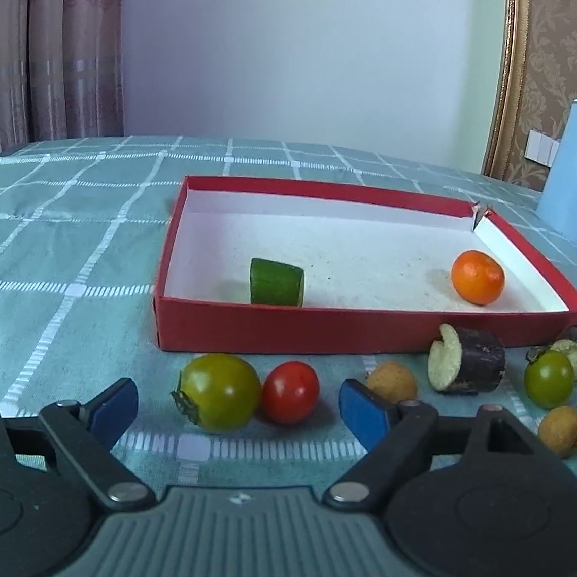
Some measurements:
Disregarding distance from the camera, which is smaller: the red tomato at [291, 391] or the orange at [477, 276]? the red tomato
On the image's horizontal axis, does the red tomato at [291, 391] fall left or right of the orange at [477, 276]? left
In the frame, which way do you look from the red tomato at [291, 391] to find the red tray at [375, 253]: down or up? up
